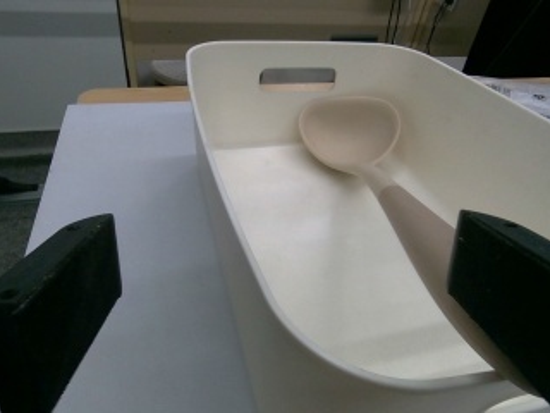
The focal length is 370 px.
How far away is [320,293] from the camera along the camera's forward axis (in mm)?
226

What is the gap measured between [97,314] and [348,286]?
17.5 centimetres

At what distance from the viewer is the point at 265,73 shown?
32.3 cm

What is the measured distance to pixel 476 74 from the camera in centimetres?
152.9

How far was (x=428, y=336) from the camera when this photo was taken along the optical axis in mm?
212

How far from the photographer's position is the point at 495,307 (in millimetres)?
84

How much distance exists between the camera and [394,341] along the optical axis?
20.6 cm

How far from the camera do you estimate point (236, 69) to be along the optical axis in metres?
0.297

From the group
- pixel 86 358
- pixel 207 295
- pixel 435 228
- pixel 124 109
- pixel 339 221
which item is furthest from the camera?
pixel 124 109

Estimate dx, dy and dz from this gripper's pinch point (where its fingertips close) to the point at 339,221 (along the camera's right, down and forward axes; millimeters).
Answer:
(46, 4, 166)

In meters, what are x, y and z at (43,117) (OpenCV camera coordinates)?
(-0.844, -0.324, 1.283)

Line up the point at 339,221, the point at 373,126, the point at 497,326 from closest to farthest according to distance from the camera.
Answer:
the point at 497,326 < the point at 339,221 < the point at 373,126

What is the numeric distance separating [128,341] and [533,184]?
9.95 inches

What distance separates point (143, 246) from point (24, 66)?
128.8 centimetres

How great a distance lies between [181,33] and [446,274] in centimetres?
140.9

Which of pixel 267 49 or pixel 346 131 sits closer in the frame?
pixel 267 49

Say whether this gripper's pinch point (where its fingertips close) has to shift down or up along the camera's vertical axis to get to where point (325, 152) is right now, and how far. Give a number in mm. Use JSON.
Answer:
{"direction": "up", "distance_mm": 54}

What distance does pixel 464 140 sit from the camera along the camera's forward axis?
0.284 m

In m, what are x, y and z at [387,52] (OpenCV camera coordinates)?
(0.095, -0.131, 0.325)

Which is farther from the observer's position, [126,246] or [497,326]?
[126,246]

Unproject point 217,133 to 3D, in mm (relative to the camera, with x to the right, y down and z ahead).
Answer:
(-51, -64, 324)

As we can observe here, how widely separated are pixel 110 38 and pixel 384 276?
1.290 meters

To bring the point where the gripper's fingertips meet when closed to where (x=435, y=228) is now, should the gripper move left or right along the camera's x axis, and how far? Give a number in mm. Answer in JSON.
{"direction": "right", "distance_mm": 60}

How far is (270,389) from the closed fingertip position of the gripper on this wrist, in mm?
65

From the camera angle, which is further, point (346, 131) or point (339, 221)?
point (346, 131)

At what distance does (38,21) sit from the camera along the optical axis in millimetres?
1098

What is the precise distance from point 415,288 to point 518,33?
1511 millimetres
